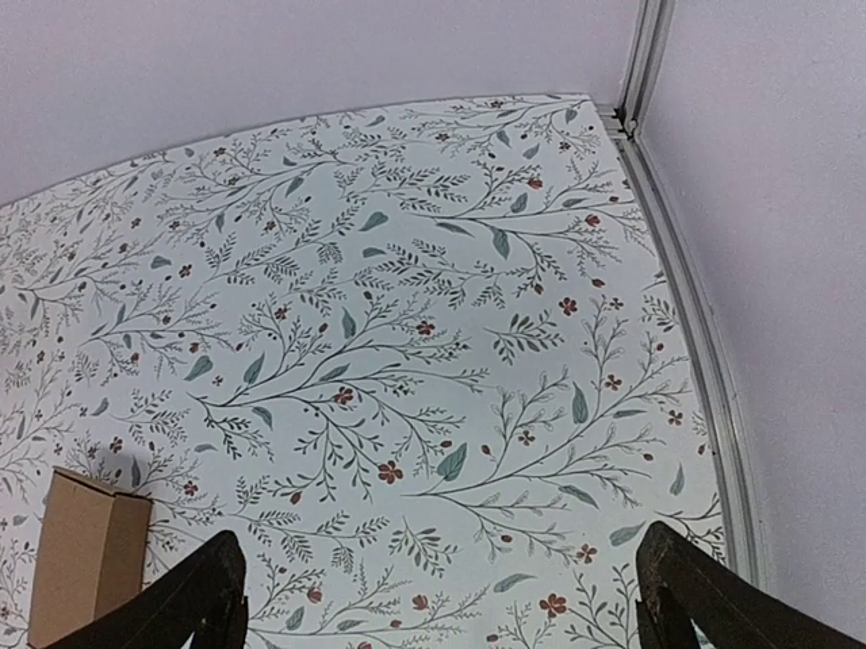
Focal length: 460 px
In gripper coordinates, the vertical delta from the gripper's pointing axis to the box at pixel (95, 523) is 18.0 cm down.
The floral table cover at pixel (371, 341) is at a depth of 39.7 cm.
In the gripper's forward direction, the gap from the tips to the box measures 12.4 cm.
From the hand's current position, the floral table cover is to the left.
